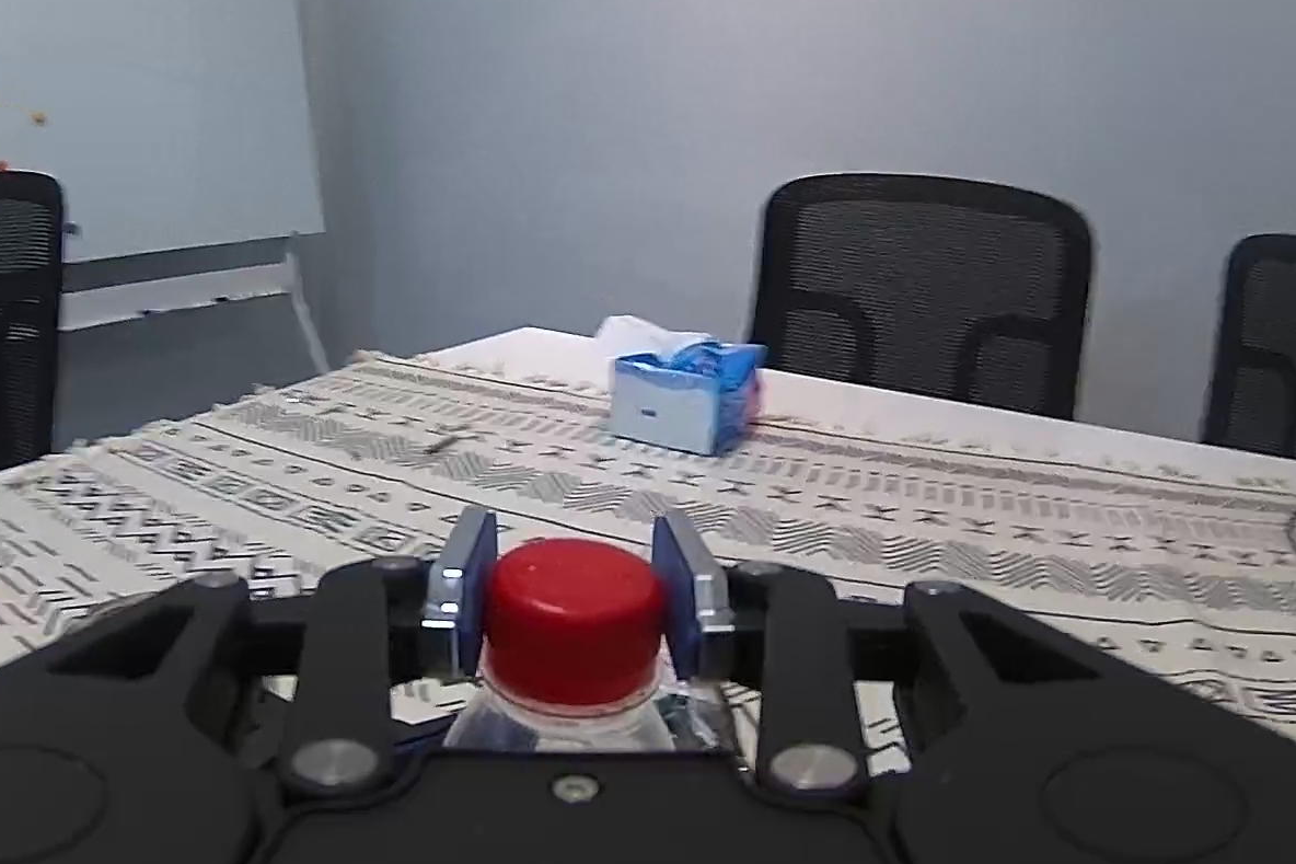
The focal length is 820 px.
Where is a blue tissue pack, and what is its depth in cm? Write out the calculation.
Position in the image: (693, 402)
Edge pixels: (680, 449), (690, 345)
Apparent size = √((690 - 680)² + (449 - 345)²) = 104 px
Real size ≈ 9.3 cm
Depth = focal length · real size / apparent size = 820 · 9.3 / 104 = 73.3 cm
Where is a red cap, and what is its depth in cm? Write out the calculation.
Position in the image: (571, 620)
Edge pixels: (487, 616), (660, 629)
Apparent size = √((660 - 487)² + (629 - 616)²) = 173 px
Real size ≈ 2.4 cm
Depth = focal length · real size / apparent size = 820 · 2.4 / 173 = 11.4 cm
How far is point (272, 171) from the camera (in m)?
2.21
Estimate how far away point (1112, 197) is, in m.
1.40
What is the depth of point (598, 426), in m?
0.77
